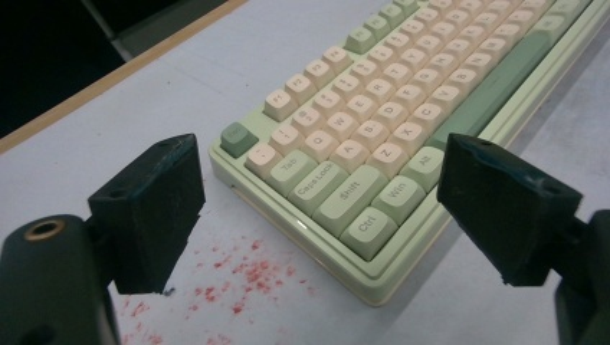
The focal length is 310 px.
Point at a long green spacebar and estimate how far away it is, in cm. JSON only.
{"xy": [476, 109], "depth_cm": 17.3}
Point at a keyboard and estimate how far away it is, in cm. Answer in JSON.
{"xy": [448, 66], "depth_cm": 20.0}
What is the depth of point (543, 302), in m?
0.133
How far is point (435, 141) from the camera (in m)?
0.167
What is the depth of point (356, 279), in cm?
13.9
